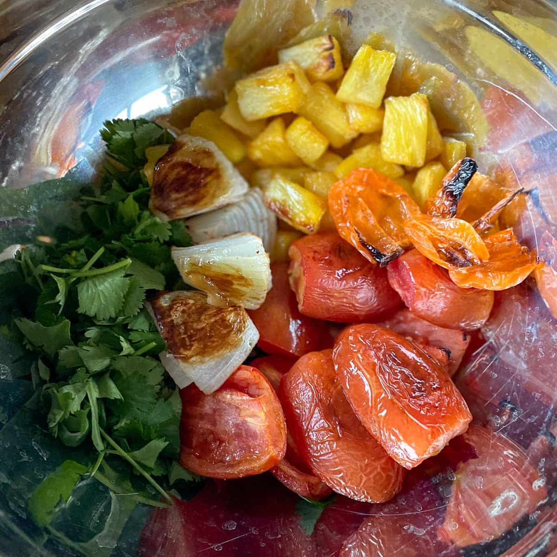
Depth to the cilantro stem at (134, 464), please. The distance from the camera to the cilantro stem at (134, 464) is 10.6 inches.
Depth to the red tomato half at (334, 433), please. The distance from the camera to the red tomato half at (334, 433) is 11.1 inches.
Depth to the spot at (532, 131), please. The distance from the camera to the spot at (532, 131) is 12.3 inches.
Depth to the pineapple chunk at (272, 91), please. The distance from the camera to the pineapple chunk at (272, 91) is 12.6 inches.
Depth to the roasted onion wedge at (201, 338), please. The distance from the camera to the roasted onion wedge at (201, 338) is 11.3 inches.
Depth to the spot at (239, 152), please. The distance from the camera to the spot at (239, 152) is 13.1 inches.
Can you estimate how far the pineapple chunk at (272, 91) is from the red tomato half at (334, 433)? The distance from the red tomato half at (334, 433) to the pineapple chunk at (272, 91) is 5.3 inches.
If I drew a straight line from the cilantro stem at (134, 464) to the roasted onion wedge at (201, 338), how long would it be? The straight-line distance between the cilantro stem at (134, 464) and the roasted onion wedge at (201, 338) is 1.9 inches.
